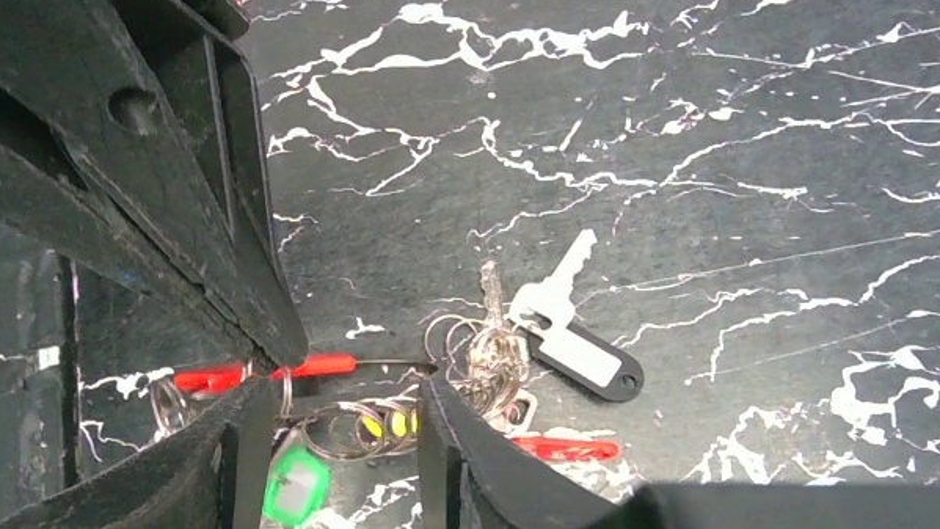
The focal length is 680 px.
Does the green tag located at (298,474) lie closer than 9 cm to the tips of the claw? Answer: No
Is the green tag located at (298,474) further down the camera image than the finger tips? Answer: Yes
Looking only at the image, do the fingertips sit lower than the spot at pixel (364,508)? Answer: No
